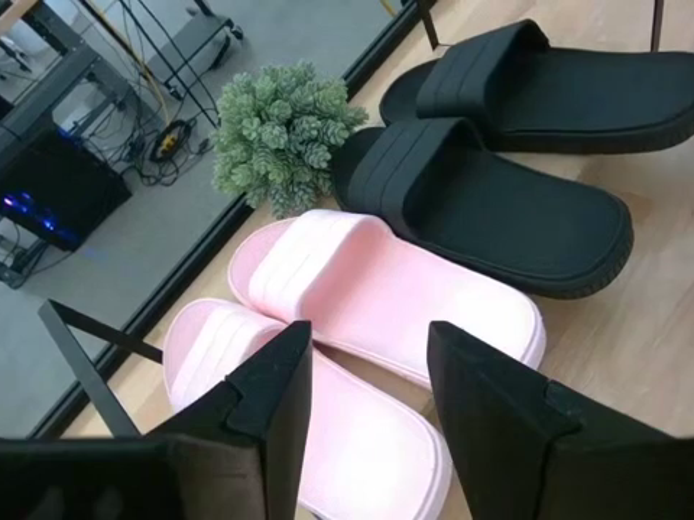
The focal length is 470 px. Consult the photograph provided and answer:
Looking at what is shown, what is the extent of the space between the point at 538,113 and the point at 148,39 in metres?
3.073

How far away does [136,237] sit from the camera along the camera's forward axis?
2226mm

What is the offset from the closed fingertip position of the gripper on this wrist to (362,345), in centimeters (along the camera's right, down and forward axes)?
(0.3, 3.7, 20.0)

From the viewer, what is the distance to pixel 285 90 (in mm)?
399

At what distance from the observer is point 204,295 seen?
1.627 feet

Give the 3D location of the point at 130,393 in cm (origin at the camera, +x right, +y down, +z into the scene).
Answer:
(-22.4, 13.8, 47.3)

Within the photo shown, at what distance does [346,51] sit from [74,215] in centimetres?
159.4

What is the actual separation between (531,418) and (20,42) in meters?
2.976

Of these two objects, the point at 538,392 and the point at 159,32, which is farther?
the point at 159,32

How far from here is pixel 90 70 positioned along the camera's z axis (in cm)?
238.8

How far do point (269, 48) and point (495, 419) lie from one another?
9.309ft

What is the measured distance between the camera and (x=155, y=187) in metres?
2.389

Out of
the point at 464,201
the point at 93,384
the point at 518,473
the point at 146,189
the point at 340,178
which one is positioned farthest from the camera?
the point at 146,189

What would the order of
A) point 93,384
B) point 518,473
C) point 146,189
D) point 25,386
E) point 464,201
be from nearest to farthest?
1. point 518,473
2. point 93,384
3. point 464,201
4. point 25,386
5. point 146,189

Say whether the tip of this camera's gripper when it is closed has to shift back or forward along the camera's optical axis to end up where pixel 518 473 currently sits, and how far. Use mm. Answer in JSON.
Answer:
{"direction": "back", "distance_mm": 42}

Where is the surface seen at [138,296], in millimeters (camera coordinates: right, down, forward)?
(-902, 159, 1981)

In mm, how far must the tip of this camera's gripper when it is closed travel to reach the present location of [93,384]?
196

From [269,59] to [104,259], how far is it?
4.463ft

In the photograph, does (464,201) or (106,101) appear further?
(106,101)

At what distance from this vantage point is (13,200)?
211.9 centimetres

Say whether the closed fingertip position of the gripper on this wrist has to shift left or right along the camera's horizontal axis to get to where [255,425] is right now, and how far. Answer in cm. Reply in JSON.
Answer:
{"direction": "left", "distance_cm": 1.8}

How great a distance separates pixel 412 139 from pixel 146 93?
2.808 m

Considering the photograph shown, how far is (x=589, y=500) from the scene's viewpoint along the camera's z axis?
53mm

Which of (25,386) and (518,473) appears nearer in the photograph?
(518,473)

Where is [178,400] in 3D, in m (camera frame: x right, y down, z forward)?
(-0.122, 0.102, 0.332)

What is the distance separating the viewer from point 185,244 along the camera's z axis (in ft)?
6.662

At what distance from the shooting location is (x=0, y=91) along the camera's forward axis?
2249mm
